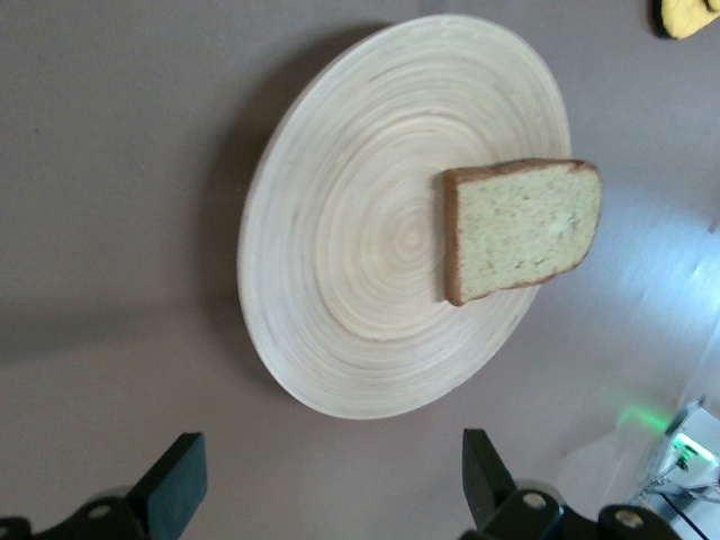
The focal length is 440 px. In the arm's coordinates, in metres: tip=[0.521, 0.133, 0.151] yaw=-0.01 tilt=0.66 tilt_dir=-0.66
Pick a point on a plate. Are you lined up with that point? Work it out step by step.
Plate: pixel (353, 326)
Spot straight below the gripper: (221, 282)
Gap right in the image ≈ 0.090 m
Gap up in the image ≈ -0.059 m
Image right, in the arm's axes = (cos(yaw), sin(yaw)) = (cos(-0.01), sin(-0.01)) = (1.000, -0.010)
Image up, in the arm's axes = (-sin(yaw), cos(yaw)) = (0.010, 1.000)
Move = gap right × image right + gap up × image up = 0.090 × (1.000, -0.010) + (-0.059) × (0.010, 1.000) = (0.089, -0.060) m
Target = tip + move = (0.521, 0.133) + (0.089, -0.060) = (0.610, 0.073) m
Length of the move = √(0.089² + (-0.060)²) = 0.107 m
Lined up (within 0.02 m)? 0.107 ≥ 0.02, so no
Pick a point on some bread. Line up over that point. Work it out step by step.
Bread: pixel (521, 218)
Spot straight below the gripper: (221, 282)
Gap right in the image ≈ 0.236 m
Gap up in the image ≈ 0.008 m
Image right, in the arm's axes = (cos(yaw), sin(yaw)) = (cos(-0.01), sin(-0.01)) = (1.000, -0.010)
Image up, in the arm's axes = (-sin(yaw), cos(yaw)) = (0.010, 1.000)
Move = gap right × image right + gap up × image up = 0.236 × (1.000, -0.010) + 0.008 × (0.010, 1.000) = (0.236, 0.006) m
Target = tip + move = (0.521, 0.133) + (0.236, 0.006) = (0.757, 0.139) m
Length of the move = √(0.236² + 0.006²) = 0.236 m
Lined up before the move (within 0.02 m)? 0.236 ≥ 0.02, so no
